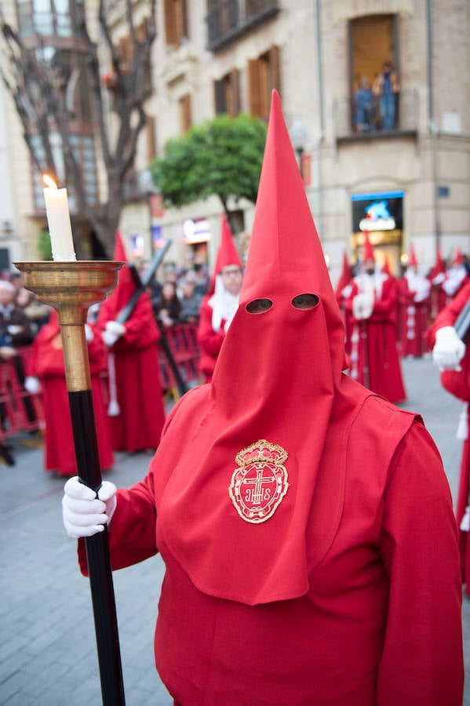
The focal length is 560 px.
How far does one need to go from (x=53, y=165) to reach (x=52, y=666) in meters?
11.6

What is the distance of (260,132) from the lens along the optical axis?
14.4 metres

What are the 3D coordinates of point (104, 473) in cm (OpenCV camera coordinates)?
(-138, 127, 595)

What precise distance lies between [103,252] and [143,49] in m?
20.1

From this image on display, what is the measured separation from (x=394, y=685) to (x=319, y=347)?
2.77 ft

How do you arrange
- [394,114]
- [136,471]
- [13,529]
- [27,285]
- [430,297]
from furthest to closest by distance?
[394,114] → [430,297] → [136,471] → [13,529] → [27,285]

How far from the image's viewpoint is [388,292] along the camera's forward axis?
8.20 meters

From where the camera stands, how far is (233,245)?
5715 mm

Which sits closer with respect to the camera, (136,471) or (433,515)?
(433,515)

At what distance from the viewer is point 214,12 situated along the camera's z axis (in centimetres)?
2114

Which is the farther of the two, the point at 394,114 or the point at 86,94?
the point at 86,94

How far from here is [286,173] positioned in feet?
5.12

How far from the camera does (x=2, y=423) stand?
7.49 m

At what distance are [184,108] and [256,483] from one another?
24325 mm

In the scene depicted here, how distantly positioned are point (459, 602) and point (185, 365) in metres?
8.51

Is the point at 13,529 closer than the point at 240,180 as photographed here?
Yes

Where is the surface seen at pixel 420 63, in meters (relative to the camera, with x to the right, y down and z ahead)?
(5.63, -8.78, 17.08)

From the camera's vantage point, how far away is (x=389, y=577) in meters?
1.45

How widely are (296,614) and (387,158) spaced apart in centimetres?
1814

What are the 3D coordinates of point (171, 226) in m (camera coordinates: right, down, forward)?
(-2.80, -5.58, 24.84)

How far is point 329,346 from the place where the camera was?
1.50 meters

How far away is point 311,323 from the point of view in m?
1.47

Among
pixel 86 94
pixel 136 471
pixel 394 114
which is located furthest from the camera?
pixel 86 94
